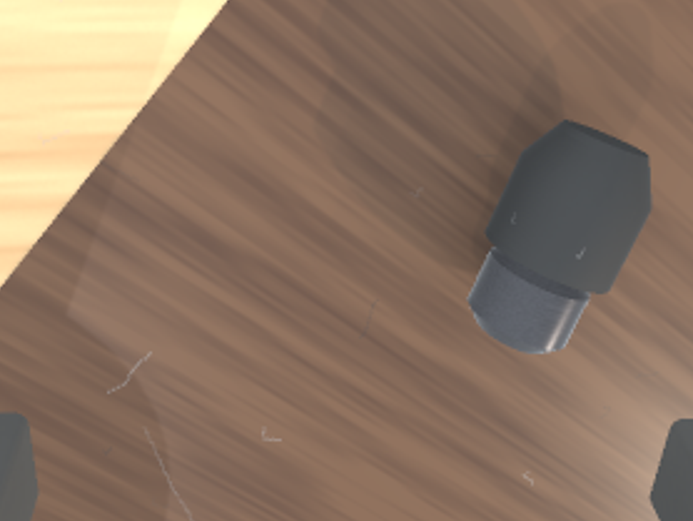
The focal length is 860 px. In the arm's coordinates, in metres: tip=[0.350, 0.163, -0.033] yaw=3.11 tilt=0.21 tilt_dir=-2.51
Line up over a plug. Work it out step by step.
Plug: pixel (559, 235)
Where the gripper would land: (266, 249)
Error right in the picture ≈ 0.040 m
Error up in the picture ≈ 0.008 m
Picture right, in the arm's axes = (cos(yaw), sin(yaw)) = (cos(3.11), sin(3.11)) = (-1.000, 0.032)
Picture up, in the arm's axes = (-sin(yaw), cos(yaw)) = (-0.032, -1.000)
Move = error right × picture right + error up × picture up = 0.040 × (-1.000, 0.032) + 0.008 × (-0.032, -1.000) = (-0.040, -0.007) m
Goal = tip + move = (0.350, 0.163) + (-0.040, -0.007) = (0.310, 0.156) m
Length of the move = √((-0.040)² + (-0.007)²) = 0.041 m
Already lined up (within 0.02 m)? 0.041 ≥ 0.02, so no
